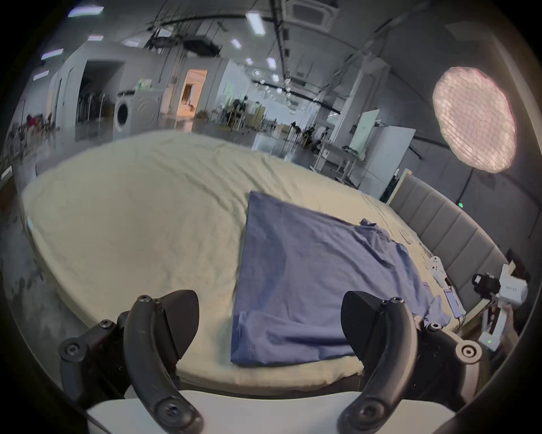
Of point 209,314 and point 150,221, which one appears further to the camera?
point 150,221

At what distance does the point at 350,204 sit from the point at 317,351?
28.64 inches

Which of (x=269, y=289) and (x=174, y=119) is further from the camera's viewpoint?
(x=174, y=119)

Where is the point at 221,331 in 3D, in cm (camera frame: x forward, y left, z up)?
(16.7, 6.4, -14.7)

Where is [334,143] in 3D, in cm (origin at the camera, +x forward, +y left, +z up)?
(536.0, -239.7, 277.8)

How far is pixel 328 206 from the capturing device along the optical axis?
24.19 inches

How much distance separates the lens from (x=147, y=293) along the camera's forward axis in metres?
0.162

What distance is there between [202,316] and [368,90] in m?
7.281

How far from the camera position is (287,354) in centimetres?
15.9

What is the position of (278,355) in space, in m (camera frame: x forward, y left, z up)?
(0.156, -0.009, -0.174)

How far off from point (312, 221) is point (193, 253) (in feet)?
1.110

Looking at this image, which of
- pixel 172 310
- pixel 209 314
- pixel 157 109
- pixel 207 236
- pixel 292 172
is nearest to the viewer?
pixel 172 310

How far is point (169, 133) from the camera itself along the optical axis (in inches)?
33.87

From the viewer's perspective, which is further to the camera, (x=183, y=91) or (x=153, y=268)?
(x=183, y=91)

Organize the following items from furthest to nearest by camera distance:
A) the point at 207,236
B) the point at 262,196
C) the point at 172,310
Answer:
1. the point at 262,196
2. the point at 207,236
3. the point at 172,310

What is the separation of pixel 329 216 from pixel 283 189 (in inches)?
7.69

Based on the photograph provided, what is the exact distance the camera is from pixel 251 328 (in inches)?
6.97

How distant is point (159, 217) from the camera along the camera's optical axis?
27.7 centimetres

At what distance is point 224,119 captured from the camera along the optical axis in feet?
18.151

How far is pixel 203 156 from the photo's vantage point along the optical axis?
623 mm

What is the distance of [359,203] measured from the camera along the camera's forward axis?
2.779ft

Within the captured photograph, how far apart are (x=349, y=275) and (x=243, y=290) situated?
240 mm

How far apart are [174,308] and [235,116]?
21.550ft
